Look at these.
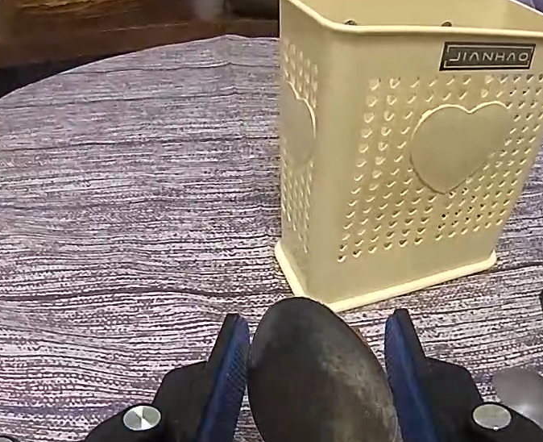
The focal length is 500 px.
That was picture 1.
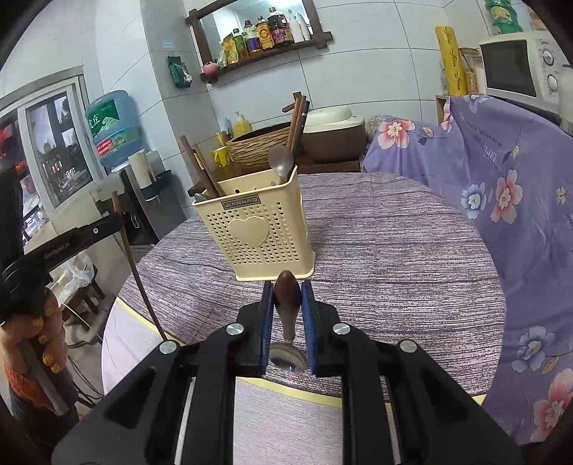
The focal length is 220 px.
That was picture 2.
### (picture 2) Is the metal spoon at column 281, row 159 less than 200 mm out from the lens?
No.

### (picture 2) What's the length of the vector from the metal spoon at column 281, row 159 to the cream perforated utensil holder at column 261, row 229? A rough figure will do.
~98 mm

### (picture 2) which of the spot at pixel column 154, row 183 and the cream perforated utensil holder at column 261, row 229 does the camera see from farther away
The spot at pixel column 154, row 183, it's more distant.

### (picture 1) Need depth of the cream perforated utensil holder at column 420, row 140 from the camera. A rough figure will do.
Looks like 204 mm.

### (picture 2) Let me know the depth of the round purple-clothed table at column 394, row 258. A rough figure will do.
The round purple-clothed table at column 394, row 258 sits about 309 mm away.

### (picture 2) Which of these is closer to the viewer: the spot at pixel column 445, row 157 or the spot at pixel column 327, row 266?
The spot at pixel column 327, row 266 is closest.

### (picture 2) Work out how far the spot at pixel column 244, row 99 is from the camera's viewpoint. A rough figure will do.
1104 mm, roughly.

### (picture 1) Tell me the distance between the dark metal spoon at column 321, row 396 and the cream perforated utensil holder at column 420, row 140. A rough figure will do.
Approximately 130 mm.

